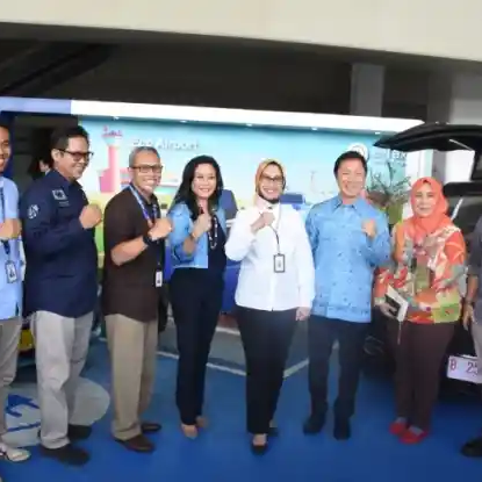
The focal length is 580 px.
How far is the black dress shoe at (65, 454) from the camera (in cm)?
286.3
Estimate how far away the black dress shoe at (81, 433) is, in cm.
313.9
